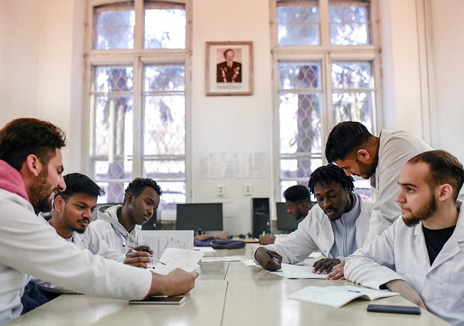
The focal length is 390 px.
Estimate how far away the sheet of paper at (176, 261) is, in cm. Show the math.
Endpoints: (153, 270), (204, 254)
Actual size ~ 24.2 cm
Size in pixels = sqrt((204 - 153)**2 + (270 - 254)**2) = 53 px
Depth = focal length * actual size / size in pixels = 390 * 24.2 / 53 = 178.1 cm
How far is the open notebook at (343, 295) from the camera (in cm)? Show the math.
Endpoints: (289, 295), (399, 294)
Actual size ~ 36.2 cm
Size in pixels = sqrt((399 - 289)**2 + (295 - 294)**2) = 110 px
Depth = focal length * actual size / size in pixels = 390 * 36.2 / 110 = 128.3 cm
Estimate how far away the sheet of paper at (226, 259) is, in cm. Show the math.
Endpoints: (201, 260), (245, 259)
Actual size ~ 28.9 cm
Size in pixels = sqrt((245 - 201)**2 + (260 - 259)**2) = 44 px
Depth = focal length * actual size / size in pixels = 390 * 28.9 / 44 = 256.2 cm
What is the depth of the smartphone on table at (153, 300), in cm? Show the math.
Endpoints: (129, 300), (184, 300)
Actual size ~ 17.7 cm
Size in pixels = 184 - 129 = 55 px
Depth = focal length * actual size / size in pixels = 390 * 17.7 / 55 = 125.5 cm
